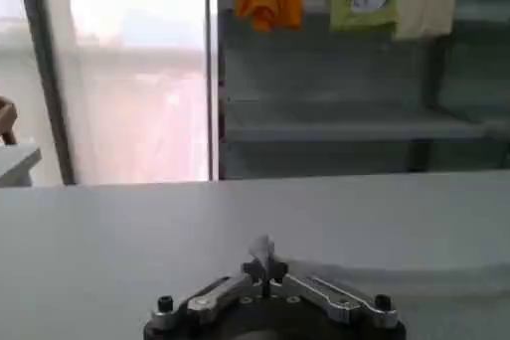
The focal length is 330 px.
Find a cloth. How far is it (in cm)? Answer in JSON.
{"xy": [272, 17], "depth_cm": 88.0}
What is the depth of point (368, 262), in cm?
31.7
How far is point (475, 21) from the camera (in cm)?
101.3
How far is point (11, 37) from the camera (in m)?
1.367
